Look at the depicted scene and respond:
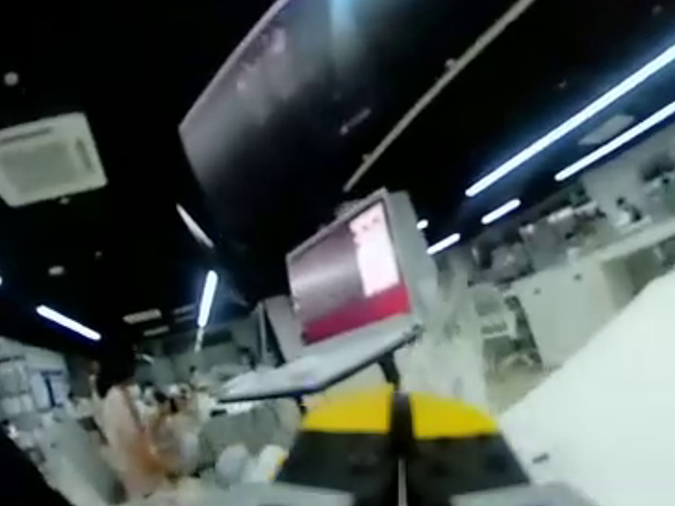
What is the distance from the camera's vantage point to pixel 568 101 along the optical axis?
12.365 ft

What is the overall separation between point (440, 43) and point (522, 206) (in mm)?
3296

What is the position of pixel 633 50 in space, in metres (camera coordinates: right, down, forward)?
(3.057, -2.143, 2.805)

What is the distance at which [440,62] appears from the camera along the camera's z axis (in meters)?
2.80

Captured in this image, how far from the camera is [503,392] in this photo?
9.223 feet

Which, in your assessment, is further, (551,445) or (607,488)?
(551,445)

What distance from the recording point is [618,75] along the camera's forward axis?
3.25 meters

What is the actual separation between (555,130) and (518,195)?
1217mm

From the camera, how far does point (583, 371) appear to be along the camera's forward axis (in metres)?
0.54

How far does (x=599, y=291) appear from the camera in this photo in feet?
7.17

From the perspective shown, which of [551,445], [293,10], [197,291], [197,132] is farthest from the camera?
[197,291]

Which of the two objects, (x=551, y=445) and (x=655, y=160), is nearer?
(x=551, y=445)

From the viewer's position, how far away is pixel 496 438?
8.4 centimetres

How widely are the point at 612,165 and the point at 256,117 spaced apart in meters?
5.36

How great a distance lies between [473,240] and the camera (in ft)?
17.64

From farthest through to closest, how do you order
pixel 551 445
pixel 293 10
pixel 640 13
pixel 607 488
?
pixel 640 13 > pixel 293 10 > pixel 551 445 > pixel 607 488

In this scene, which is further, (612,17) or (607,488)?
(612,17)

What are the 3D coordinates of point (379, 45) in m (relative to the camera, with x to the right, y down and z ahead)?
(0.260, -1.511, 2.537)

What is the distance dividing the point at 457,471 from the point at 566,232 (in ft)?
17.78

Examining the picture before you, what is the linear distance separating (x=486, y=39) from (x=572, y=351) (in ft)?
8.23

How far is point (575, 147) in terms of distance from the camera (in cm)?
456.8

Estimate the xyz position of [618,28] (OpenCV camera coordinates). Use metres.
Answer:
(2.576, -2.127, 2.491)

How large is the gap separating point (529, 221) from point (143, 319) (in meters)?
5.88
